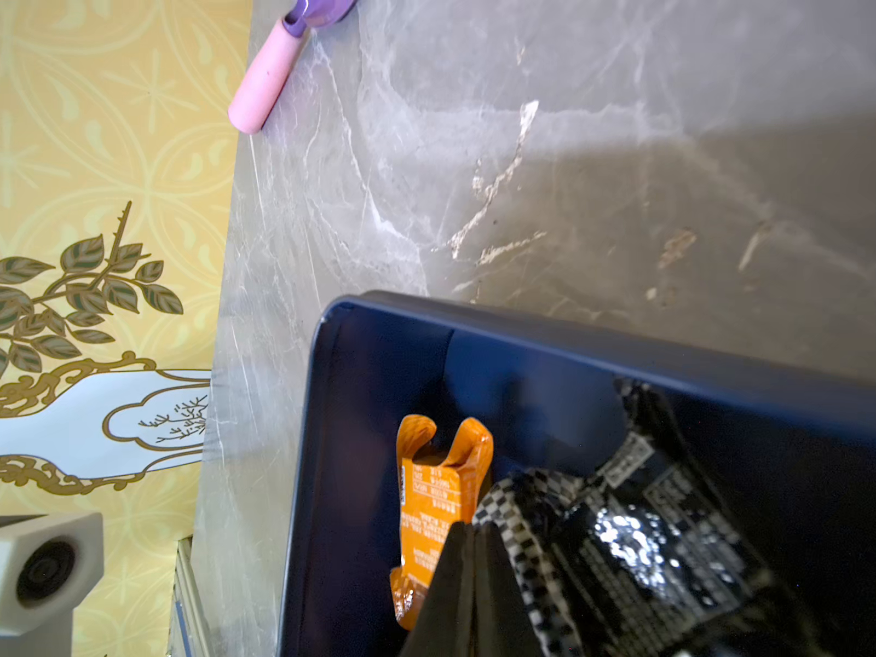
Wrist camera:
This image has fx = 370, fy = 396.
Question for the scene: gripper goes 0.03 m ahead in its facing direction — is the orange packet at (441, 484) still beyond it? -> No.
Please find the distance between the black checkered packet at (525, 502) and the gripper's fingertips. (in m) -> 0.018 m.
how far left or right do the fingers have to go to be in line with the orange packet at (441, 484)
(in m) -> 0.008 m left.
